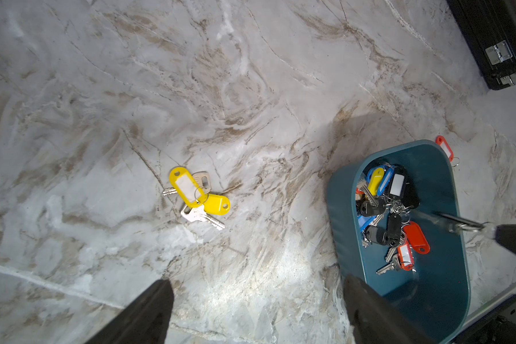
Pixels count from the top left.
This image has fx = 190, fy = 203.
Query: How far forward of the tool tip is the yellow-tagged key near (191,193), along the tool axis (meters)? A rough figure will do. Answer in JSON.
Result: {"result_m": 0.12}
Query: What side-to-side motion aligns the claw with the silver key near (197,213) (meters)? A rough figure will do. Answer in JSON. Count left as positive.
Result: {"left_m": 0.07}
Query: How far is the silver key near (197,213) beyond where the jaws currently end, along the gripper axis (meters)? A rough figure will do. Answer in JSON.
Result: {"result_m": 0.12}
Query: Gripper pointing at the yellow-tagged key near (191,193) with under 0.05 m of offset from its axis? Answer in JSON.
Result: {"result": false}
